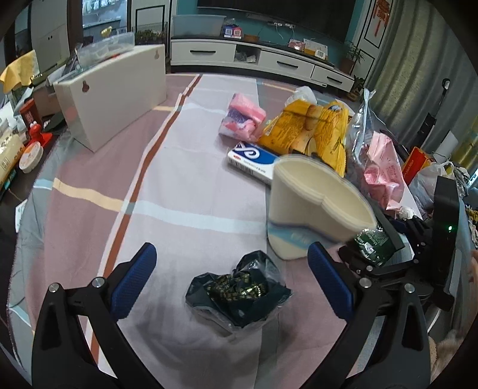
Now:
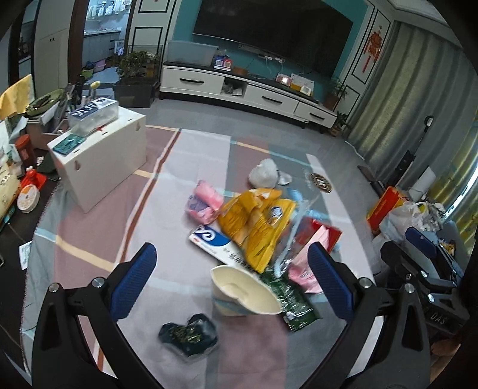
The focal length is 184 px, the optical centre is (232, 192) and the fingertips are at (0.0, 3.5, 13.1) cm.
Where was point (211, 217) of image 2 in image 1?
[253, 134]
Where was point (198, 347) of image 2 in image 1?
[261, 306]
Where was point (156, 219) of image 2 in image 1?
[182, 146]
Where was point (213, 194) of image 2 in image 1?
[253, 105]
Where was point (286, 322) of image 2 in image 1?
[365, 256]
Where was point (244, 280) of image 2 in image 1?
[326, 181]
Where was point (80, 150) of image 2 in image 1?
[90, 71]
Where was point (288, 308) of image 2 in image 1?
[364, 238]
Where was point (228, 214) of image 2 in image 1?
[274, 129]
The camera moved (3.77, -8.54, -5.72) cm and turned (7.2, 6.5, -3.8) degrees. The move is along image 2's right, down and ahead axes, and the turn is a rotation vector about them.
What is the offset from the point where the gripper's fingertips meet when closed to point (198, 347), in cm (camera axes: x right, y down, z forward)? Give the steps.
Match in image 1: (261, 306)
Lens distortion: too large to triangulate
Depth: about 14.0 cm
Right of the camera: about -3.5 cm
Down from the camera: about 16.3 cm
Offset = (right, down, depth) - fingertips = (-3.5, 16.3, 14.0) - (0.0, 3.5, 13.1) = (-3.5, 12.8, 0.9) cm
Would the fingertips close on that exact spot? no
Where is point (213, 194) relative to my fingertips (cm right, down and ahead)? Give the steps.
Match in image 1: (253, 105)
Lens distortion: too large to triangulate
Depth: about 29.2 cm
Right of the camera = (x - centre x) * depth / focal length = (213 - 232) * 29.2 / 184 = -3.0 cm
Down from the camera = (y - centre y) * depth / focal length = (194 - 192) * 29.2 / 184 = 0.3 cm
Offset = (right, down, depth) - fingertips = (-3.0, 0.3, 29.2) - (0.0, 3.5, 13.1) = (-3.0, -3.2, 16.1) cm
Would the fingertips close on that exact spot? no
